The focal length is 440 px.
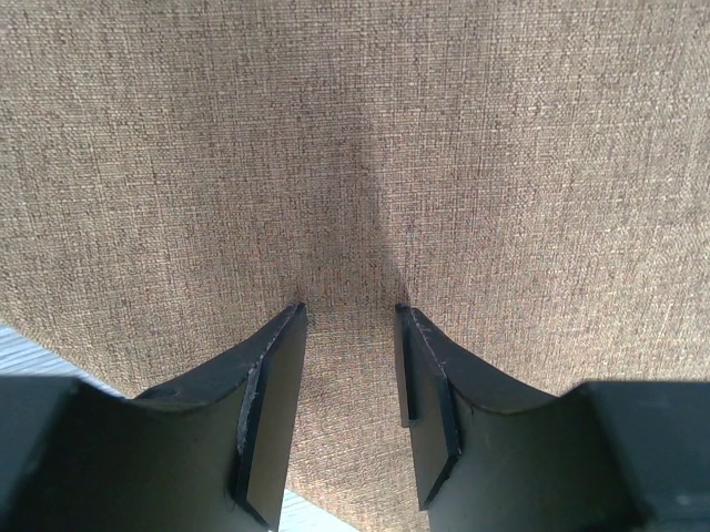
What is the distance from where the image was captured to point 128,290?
14.1cm

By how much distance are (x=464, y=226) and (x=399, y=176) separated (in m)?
0.028

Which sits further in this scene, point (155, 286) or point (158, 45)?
point (155, 286)

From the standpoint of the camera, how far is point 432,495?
9.0 centimetres

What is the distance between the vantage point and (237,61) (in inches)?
4.67

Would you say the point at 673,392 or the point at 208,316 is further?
the point at 208,316

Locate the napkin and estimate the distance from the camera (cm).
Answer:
[355, 133], 12.9 cm

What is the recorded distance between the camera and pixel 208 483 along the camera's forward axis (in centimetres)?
6.3

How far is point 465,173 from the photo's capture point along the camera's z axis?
136 millimetres

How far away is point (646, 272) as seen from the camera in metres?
0.156

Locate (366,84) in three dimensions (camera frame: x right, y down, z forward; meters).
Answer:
(0.003, -0.052, 0.124)

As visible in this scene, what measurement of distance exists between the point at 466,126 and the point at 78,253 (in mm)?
126

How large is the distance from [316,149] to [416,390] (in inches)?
2.93

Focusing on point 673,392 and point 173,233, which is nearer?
point 673,392

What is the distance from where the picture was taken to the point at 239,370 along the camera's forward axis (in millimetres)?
86

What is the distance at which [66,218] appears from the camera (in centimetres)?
13.1

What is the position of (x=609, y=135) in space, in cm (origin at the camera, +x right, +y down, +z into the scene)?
(7.9, -4.1, 13.5)

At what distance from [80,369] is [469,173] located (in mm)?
148
